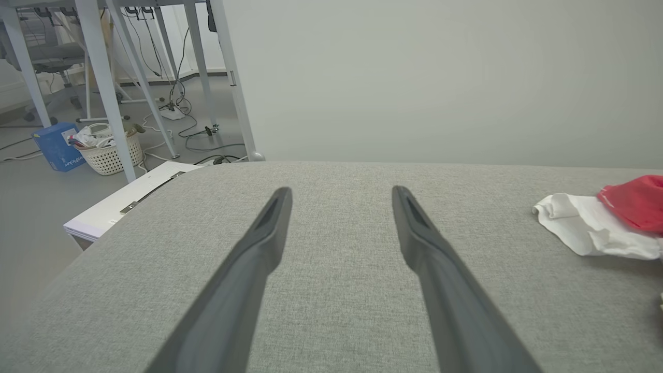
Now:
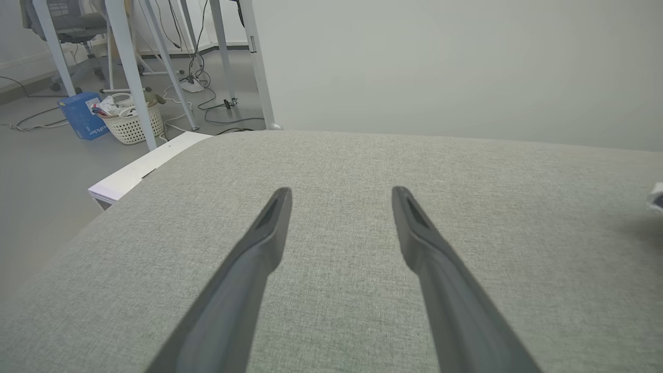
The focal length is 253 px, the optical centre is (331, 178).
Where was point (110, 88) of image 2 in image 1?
[87, 117]
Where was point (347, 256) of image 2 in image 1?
[324, 289]
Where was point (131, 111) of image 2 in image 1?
[109, 141]
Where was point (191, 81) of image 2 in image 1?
[172, 108]
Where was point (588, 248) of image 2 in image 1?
[542, 267]
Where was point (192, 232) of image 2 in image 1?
[173, 272]
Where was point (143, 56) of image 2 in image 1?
[121, 84]
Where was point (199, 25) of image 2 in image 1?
[180, 53]
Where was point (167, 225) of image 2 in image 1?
[148, 265]
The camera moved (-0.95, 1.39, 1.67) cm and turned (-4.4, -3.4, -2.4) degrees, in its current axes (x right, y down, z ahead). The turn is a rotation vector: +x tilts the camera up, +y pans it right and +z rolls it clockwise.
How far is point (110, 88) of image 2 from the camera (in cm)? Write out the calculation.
Match in image 1: (87, 117)
Lens distortion: too large to triangulate
Depth ≈ 176.6 cm
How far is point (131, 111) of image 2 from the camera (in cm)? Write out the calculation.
Match in image 1: (109, 141)
Lens distortion: too large to triangulate
Depth ≈ 110.2 cm
